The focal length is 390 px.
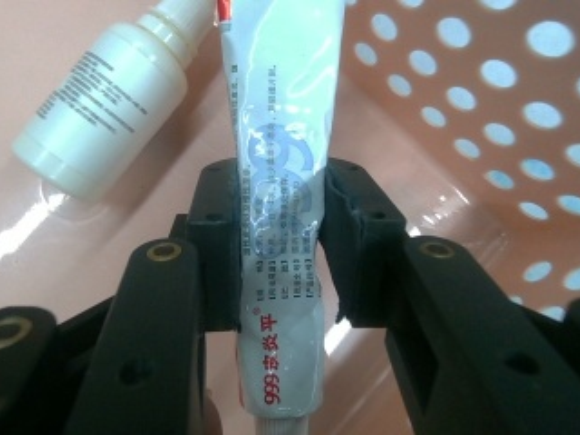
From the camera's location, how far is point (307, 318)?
9.8cm

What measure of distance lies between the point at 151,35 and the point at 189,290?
0.287ft

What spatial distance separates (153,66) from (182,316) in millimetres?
85

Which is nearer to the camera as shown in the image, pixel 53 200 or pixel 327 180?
pixel 327 180

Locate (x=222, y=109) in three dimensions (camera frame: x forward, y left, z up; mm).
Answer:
(142, 25, 39)

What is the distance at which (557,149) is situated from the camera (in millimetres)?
107

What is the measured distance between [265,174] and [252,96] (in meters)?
0.018

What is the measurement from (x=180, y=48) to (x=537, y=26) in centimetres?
9.3

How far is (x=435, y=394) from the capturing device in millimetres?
64

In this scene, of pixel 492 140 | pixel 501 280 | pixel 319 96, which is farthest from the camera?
pixel 501 280

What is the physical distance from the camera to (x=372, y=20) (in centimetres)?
11.5

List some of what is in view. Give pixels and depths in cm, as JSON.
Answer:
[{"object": "white bottle", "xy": [106, 104], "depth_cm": 10.9}]

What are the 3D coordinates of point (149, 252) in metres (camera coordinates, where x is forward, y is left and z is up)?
(0.075, 0.028, -0.007)

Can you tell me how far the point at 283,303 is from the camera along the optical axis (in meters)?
0.097

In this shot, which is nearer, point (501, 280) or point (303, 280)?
point (303, 280)

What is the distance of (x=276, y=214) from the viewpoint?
9.5 cm

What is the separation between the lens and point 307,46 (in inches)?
3.51

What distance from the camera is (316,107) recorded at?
0.091m
